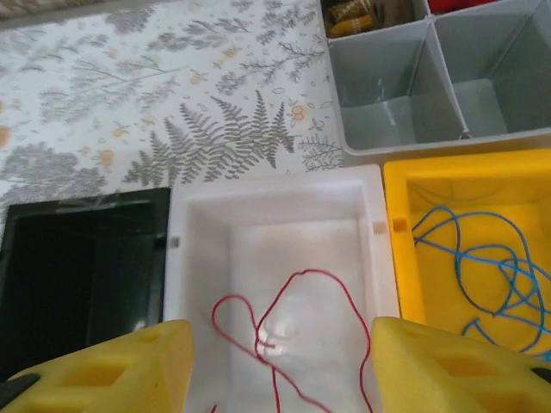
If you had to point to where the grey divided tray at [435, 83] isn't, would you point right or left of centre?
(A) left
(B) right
(A)
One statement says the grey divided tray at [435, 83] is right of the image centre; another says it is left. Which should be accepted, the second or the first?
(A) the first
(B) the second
(A)
